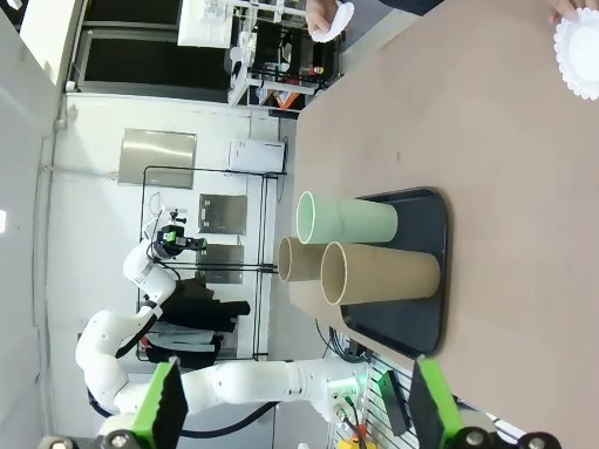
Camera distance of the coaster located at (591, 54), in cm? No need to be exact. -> 34 cm from the camera.
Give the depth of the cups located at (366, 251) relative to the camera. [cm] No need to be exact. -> 55 cm from the camera.
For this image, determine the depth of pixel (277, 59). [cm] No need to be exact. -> Approximately 323 cm.
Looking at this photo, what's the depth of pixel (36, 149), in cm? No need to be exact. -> I'd estimate 363 cm.
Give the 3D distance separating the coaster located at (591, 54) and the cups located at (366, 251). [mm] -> Around 376 mm, point to point.
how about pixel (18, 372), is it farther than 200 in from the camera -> No
